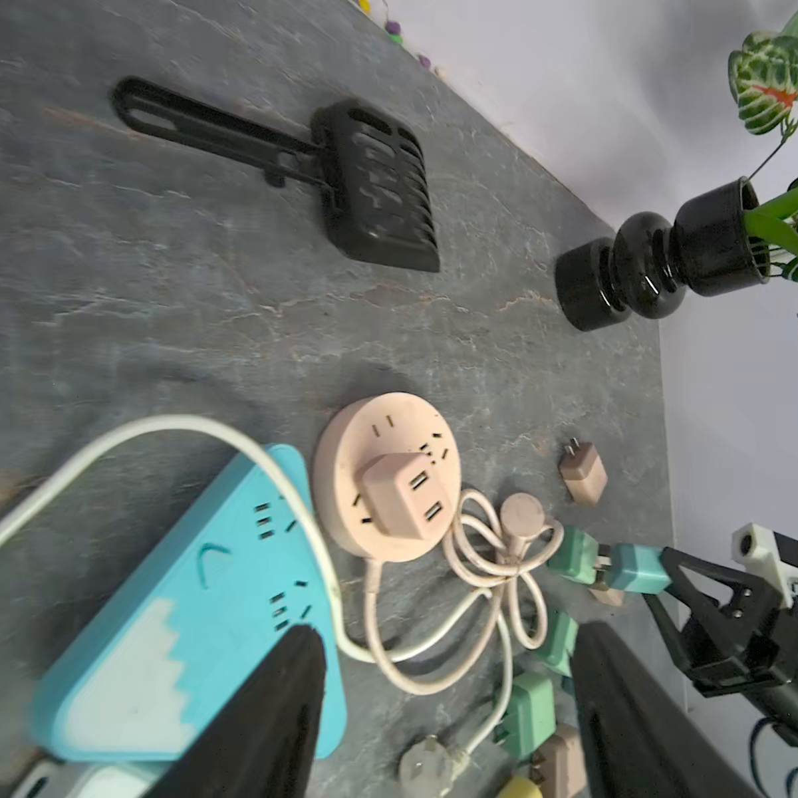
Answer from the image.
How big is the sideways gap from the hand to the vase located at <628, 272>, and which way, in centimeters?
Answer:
18.5 cm right, more or less.
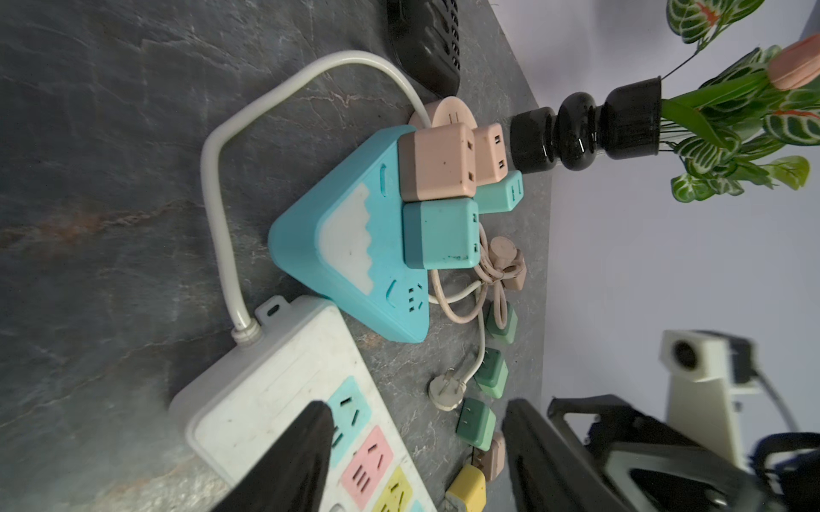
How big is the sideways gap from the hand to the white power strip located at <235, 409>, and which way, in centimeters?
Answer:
7.4 cm left, more or less.
